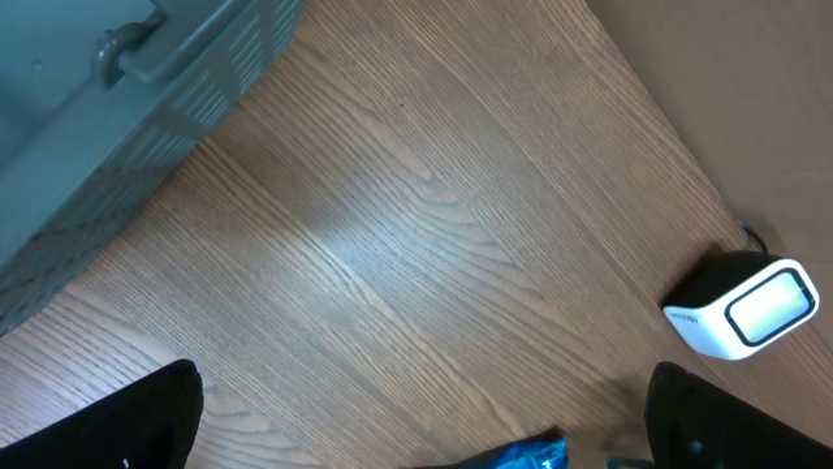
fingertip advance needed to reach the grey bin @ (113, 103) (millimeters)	97
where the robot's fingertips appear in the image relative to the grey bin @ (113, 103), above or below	below
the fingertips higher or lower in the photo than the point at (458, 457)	higher
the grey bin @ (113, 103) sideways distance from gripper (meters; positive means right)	-0.12
